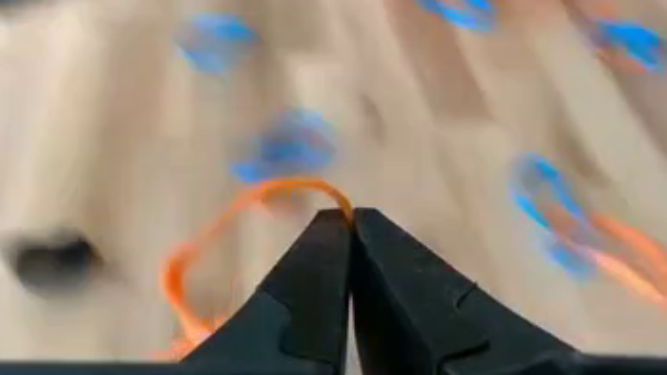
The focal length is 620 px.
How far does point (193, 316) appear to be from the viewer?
1.172ft

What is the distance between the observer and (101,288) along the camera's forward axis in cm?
37.7

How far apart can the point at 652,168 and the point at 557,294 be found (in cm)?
10.9

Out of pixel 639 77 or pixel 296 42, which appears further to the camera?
pixel 296 42

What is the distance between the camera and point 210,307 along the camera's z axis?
362 millimetres

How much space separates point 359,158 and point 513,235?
0.111 m

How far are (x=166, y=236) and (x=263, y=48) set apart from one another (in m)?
0.188

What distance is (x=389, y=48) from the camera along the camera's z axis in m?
0.483

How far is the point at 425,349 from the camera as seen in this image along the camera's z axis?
0.065m

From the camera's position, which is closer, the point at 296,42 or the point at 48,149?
the point at 48,149

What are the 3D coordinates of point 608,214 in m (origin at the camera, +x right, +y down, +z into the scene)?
(0.159, 0.015, 0.369)

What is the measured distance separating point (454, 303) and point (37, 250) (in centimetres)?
38.2

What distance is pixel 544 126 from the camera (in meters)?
0.415

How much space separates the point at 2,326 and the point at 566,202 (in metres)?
0.346

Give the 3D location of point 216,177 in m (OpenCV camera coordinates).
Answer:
(-0.081, -0.007, 0.422)

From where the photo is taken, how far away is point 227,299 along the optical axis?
1.191 ft

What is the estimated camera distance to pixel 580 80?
0.437 metres

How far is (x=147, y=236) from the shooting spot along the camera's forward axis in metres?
0.397

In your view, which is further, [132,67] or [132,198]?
[132,67]

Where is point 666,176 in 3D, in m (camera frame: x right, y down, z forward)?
(0.198, -0.008, 0.381)

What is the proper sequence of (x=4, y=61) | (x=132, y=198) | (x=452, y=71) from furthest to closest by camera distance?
(x=4, y=61) > (x=452, y=71) > (x=132, y=198)

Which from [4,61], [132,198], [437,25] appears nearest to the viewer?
[132,198]

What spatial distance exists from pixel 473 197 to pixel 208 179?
6.90 inches
